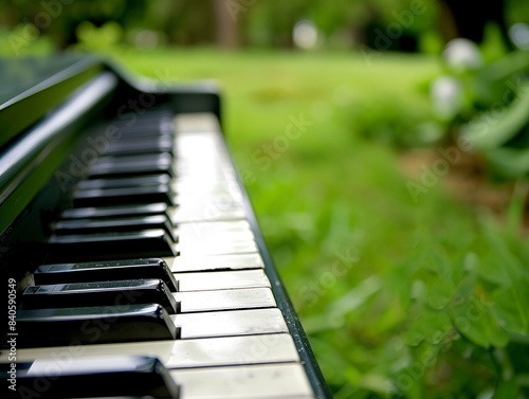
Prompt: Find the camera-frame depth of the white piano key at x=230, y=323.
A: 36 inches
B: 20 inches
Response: B: 20 inches

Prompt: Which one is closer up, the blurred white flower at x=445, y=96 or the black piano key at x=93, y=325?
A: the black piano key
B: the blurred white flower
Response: A: the black piano key

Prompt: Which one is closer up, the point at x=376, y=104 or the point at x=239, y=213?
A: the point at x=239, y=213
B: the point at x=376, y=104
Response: A: the point at x=239, y=213

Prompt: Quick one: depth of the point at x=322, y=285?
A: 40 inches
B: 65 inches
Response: A: 40 inches

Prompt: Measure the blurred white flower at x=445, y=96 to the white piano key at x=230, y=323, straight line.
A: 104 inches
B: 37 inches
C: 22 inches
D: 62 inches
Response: B: 37 inches

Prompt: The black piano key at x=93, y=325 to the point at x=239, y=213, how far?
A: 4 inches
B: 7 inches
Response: B: 7 inches

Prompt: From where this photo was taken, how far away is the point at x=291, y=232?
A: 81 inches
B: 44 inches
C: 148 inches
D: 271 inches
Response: B: 44 inches

